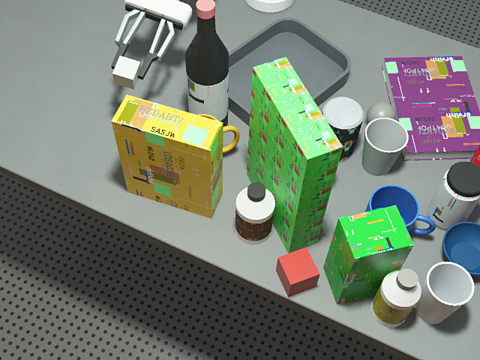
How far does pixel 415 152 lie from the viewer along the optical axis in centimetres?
121.0

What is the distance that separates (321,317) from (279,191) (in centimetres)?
22.4

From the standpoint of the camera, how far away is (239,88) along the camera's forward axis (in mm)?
1315

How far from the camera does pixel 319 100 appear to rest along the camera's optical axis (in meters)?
1.282

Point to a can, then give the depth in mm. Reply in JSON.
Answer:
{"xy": [344, 122], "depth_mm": 1138}

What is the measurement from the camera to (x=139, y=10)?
3.822ft

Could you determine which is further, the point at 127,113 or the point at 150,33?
the point at 150,33

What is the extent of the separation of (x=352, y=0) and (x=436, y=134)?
1.247 meters

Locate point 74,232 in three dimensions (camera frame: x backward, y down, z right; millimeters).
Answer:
(-1806, 148, -464)

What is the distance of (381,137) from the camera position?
120.2 centimetres

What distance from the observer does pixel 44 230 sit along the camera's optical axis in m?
1.808

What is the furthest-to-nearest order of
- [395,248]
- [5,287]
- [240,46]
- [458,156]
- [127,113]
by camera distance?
1. [5,287]
2. [240,46]
3. [458,156]
4. [127,113]
5. [395,248]

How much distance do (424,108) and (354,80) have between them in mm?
159

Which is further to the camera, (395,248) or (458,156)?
(458,156)

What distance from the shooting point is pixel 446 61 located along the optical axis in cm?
133.6

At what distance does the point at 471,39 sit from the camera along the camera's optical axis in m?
2.250

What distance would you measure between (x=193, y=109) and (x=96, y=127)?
206 millimetres

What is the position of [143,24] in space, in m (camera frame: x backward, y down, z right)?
(-1.411, -0.341, -0.211)
